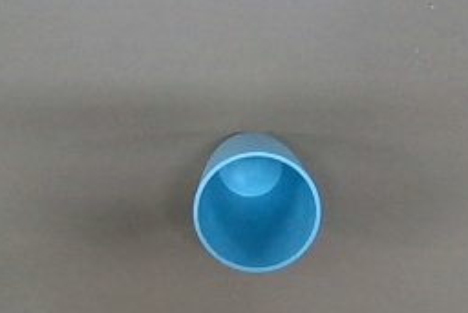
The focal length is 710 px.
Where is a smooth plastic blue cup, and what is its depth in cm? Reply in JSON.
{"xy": [258, 204], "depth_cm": 53.6}
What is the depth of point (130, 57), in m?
0.515
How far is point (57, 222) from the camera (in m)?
0.544
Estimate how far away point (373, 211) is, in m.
0.550
